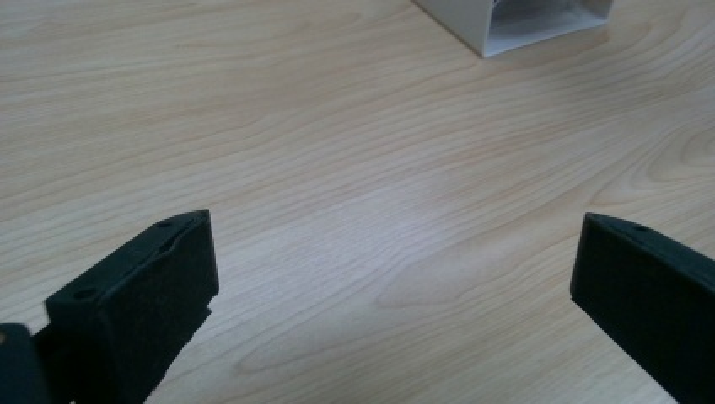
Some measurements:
The actual distance between the white box at column 513, row 21 and the surface at column 698, row 162 is close to 169 millimetres.
The white box at column 513, row 21 lies at roughly 300 millimetres from the camera.
From the lens, the surface at column 172, row 95 is about 223 millimetres away.
The segment joining the surface at column 172, row 95 and the surface at column 307, row 357 has a length of 178 millimetres.
